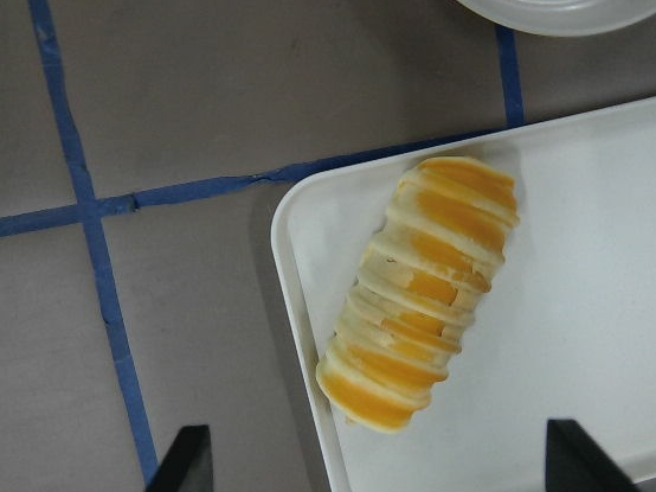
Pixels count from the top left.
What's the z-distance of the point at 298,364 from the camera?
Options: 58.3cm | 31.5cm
31.5cm
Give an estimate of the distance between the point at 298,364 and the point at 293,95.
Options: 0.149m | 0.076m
0.149m
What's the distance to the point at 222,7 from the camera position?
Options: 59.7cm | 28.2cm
28.2cm
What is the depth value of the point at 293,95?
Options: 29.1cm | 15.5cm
29.1cm
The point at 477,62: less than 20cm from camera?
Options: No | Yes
No
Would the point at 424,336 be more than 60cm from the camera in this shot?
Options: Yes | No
No
